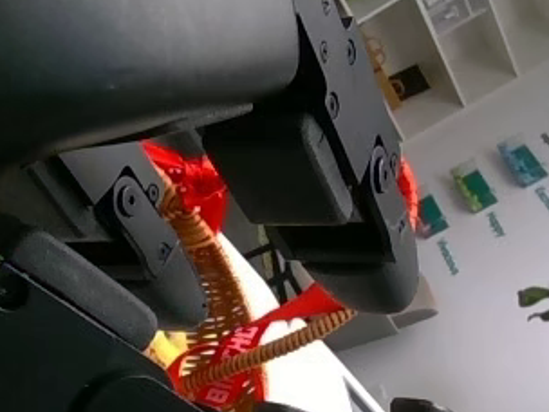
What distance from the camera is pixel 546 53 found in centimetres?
397.9

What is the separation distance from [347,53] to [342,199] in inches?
1.14

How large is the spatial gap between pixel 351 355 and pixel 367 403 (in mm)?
2383

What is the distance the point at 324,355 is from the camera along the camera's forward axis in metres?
0.900

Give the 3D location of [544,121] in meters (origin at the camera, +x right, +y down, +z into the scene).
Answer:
(1.373, -0.423, 3.663)

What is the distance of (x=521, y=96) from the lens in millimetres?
3858

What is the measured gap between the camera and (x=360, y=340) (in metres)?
3.174

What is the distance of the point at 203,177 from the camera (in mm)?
414

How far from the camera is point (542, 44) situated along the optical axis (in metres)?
4.009

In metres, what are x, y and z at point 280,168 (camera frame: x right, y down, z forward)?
(0.001, -0.007, 0.144)

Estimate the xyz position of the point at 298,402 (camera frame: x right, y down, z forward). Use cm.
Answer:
(2.5, 20.0, 71.3)

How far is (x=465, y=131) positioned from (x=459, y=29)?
56.2cm

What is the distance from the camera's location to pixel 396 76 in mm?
4105

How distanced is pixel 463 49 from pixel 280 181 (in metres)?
4.117

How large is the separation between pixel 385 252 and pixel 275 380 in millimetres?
551

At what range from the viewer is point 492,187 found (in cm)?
355.0

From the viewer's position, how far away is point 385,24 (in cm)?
393.6

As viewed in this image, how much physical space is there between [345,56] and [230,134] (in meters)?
0.026
